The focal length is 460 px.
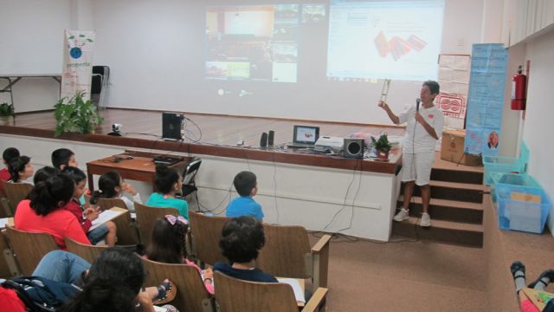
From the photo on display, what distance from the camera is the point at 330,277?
3.79 meters

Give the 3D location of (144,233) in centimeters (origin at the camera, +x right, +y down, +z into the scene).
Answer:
(-97, 57, 338)

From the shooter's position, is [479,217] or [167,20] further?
[167,20]

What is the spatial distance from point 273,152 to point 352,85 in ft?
14.6

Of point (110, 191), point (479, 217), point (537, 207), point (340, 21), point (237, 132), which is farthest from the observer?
point (340, 21)

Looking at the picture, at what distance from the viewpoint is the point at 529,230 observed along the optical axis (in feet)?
10.4

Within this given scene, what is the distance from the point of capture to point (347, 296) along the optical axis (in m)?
3.46

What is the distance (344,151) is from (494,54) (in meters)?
2.14

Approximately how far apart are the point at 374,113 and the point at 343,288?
5.69m

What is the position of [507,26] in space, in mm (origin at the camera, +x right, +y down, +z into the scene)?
(2612, -1465, 5234)

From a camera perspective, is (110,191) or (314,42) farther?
(314,42)

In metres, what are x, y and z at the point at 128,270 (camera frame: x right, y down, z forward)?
(-0.54, 0.42, 1.67)

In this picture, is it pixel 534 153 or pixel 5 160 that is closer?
pixel 534 153

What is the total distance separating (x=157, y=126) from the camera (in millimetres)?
7887

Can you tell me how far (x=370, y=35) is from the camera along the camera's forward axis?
28.2 ft

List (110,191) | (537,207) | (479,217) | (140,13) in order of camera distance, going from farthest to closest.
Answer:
1. (140,13)
2. (479,217)
3. (110,191)
4. (537,207)

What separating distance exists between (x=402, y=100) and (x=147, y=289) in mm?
7316

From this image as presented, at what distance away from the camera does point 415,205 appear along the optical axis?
16.3 ft

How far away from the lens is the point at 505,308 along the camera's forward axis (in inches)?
98.2

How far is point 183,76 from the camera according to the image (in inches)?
408

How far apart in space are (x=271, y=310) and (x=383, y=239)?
275cm

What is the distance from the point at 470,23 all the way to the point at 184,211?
656 centimetres

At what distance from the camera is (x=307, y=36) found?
9094mm
